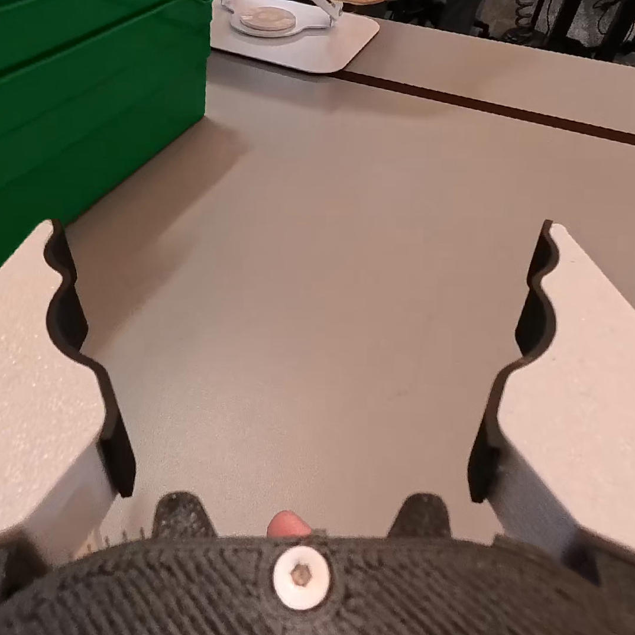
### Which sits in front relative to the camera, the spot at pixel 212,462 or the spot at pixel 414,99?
Should be the spot at pixel 212,462.

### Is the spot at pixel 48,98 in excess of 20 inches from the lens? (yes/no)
no

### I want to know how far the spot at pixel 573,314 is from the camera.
About 3.6 inches from the camera.

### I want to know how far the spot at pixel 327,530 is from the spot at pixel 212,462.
Straight line: 2.1 inches.

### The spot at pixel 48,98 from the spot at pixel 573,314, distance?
9.8 inches or so.

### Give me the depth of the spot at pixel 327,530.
That's 7.9 inches.

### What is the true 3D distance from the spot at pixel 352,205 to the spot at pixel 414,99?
Estimated: 6.8 inches.

